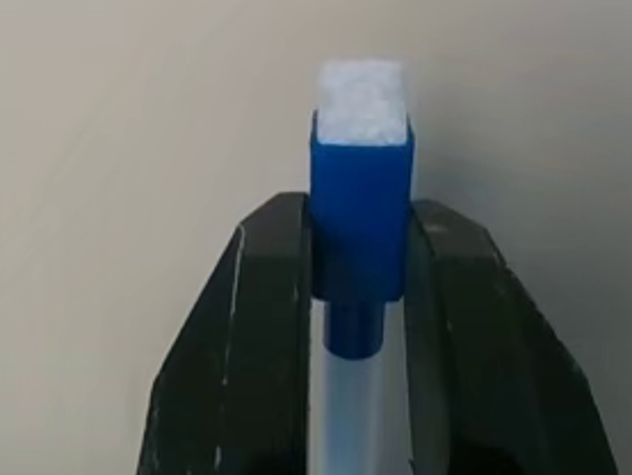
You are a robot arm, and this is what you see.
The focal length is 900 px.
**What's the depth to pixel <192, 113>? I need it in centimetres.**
16cm

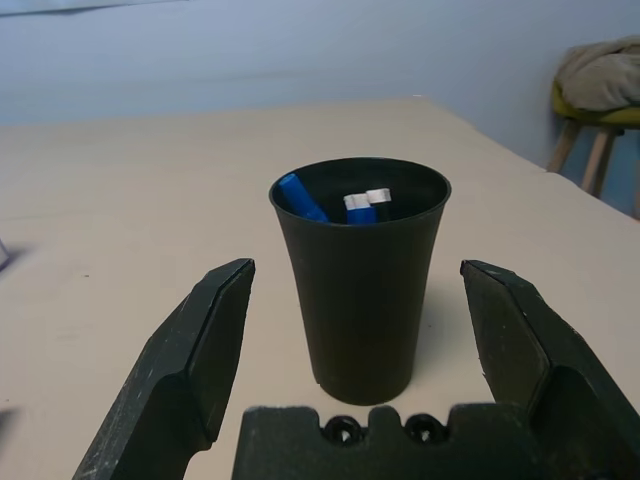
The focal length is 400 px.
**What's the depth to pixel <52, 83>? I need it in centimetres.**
126cm

